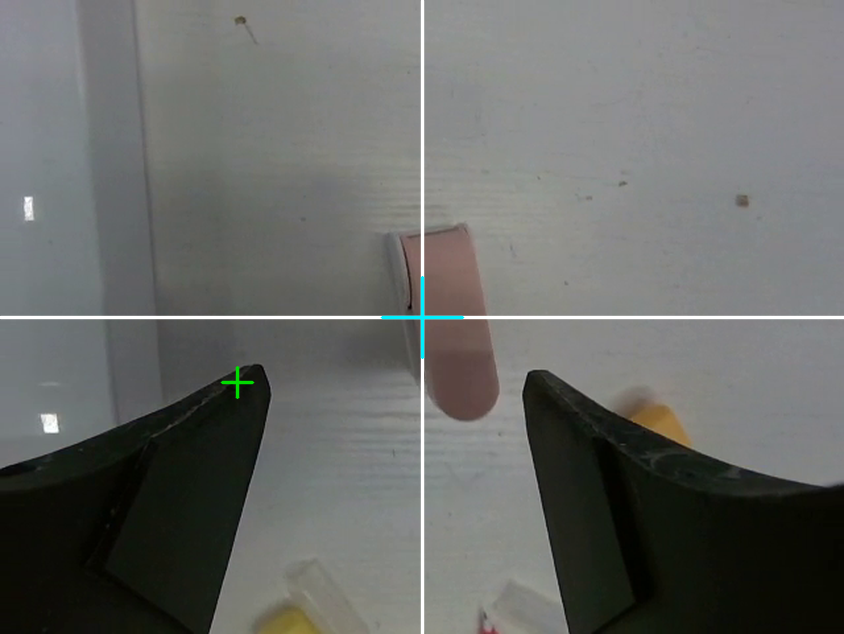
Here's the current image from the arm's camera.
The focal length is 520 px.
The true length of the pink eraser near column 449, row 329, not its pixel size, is 65 mm.
